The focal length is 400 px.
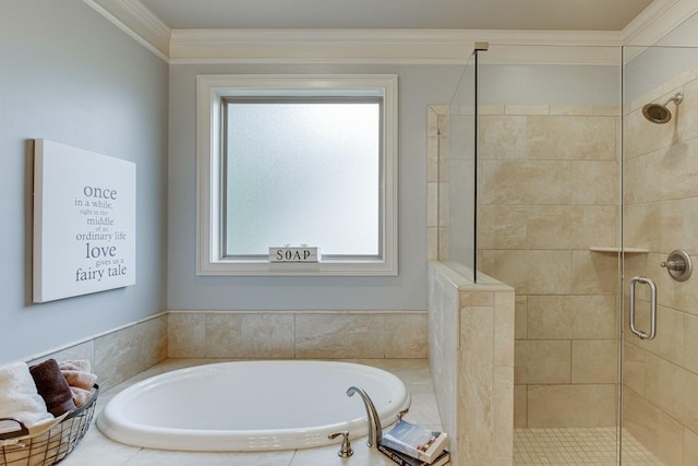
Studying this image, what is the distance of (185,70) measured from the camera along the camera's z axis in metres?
2.41

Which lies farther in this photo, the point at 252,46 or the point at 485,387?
the point at 252,46

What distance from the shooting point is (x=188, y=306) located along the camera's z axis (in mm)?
2408

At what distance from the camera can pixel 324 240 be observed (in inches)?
100.0

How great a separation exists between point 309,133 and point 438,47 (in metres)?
0.93

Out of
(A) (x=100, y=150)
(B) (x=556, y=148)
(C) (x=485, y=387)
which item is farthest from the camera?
(B) (x=556, y=148)

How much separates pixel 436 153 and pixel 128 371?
2.06 m

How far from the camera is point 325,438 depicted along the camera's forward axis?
1.42m

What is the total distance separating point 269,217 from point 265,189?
18 cm

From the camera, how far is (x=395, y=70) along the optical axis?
2371 mm

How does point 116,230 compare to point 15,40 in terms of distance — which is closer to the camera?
point 15,40

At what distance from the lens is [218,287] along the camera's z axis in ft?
7.89

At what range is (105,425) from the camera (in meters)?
1.51

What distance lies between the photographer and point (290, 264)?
93.8 inches

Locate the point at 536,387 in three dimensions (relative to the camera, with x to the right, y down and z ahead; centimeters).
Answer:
(101, 83, 214)

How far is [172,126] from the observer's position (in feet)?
7.91

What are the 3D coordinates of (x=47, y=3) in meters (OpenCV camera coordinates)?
(-1.18, -0.90, 1.56)

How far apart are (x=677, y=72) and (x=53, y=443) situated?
280 centimetres

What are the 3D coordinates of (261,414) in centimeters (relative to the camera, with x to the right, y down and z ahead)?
(-47, 96, 211)

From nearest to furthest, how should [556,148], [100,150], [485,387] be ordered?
[485,387]
[100,150]
[556,148]

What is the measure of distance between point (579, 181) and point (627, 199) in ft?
0.92

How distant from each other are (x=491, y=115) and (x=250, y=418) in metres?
2.04

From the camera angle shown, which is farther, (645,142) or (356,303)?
(356,303)
